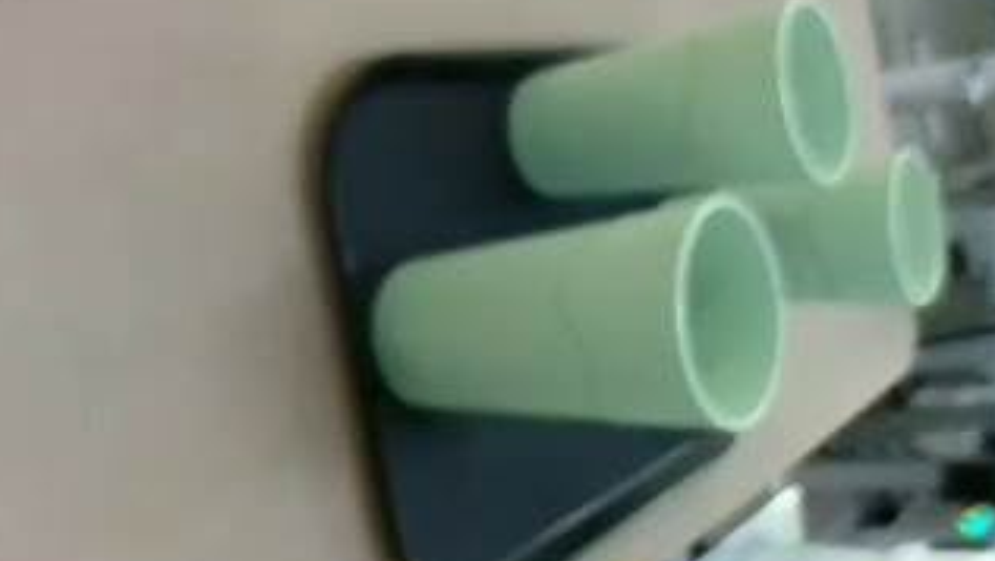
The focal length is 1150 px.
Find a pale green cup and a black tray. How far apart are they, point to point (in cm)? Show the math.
Pale green cup: pixel (647, 316), depth: about 40.5 cm
Black tray: pixel (486, 499), depth: about 54.4 cm
Difference in the image plane: about 11.2 cm
Depth difference = 54.4 - 40.5 = 13.9 cm
Straight-line distance = sqrt(difference in the image plane^2 + depth difference^2) = sqrt(11.2^2 + 13.9^2) = 17.9 cm
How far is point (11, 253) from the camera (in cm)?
36.1
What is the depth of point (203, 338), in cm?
42.5
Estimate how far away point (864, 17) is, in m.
1.059
